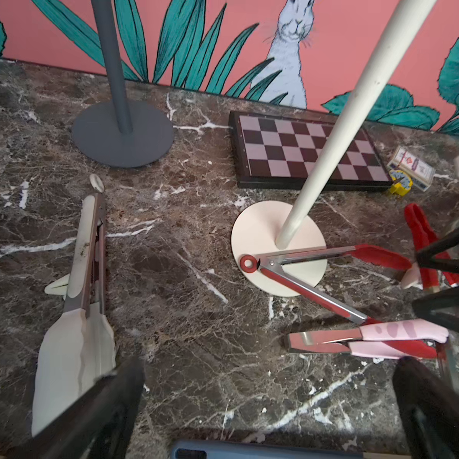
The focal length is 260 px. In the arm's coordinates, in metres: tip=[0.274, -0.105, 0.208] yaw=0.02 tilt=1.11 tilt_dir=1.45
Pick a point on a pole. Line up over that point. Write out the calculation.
Pole: at (381, 62)
Where the gripper would land: (209, 401)
Gap right in the picture ≈ 0.068 m
Gap up in the picture ≈ 0.165 m
Picture right, in the arm's axes = (cos(yaw), sin(yaw)) = (cos(0.02), sin(0.02)) = (1.000, 0.020)
Picture up, in the arm's axes = (-sin(yaw), cos(yaw)) = (-0.020, 1.000)
Move = gap right × picture right + gap up × picture up = 0.068 × (1.000, 0.020) + 0.165 × (-0.020, 1.000) = (0.065, 0.166) m
Target = tip + move = (0.274, -0.105) + (0.065, 0.166) = (0.339, 0.061) m
Length of the move = √(0.065² + 0.166²) = 0.178 m
Lined up before the move (within 0.02 m)? 0.178 ≥ 0.02, so no
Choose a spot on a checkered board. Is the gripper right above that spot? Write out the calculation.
Checkered board: at (279, 145)
Where the gripper would land: (209, 401)
Gap right in the picture ≈ 0.072 m
Gap up in the picture ≈ 0.334 m
Picture right, in the arm's axes = (cos(yaw), sin(yaw)) = (cos(0.02), sin(0.02)) = (1.000, 0.020)
Picture up, in the arm's axes = (-sin(yaw), cos(yaw)) = (-0.020, 1.000)
Move = gap right × picture right + gap up × picture up = 0.072 × (1.000, 0.020) + 0.334 × (-0.020, 1.000) = (0.065, 0.335) m
Target = tip + move = (0.274, -0.105) + (0.065, 0.335) = (0.339, 0.230) m
Length of the move = √(0.065² + 0.335²) = 0.341 m
Lined up (within 0.02 m)? 0.341 ≥ 0.02, so no
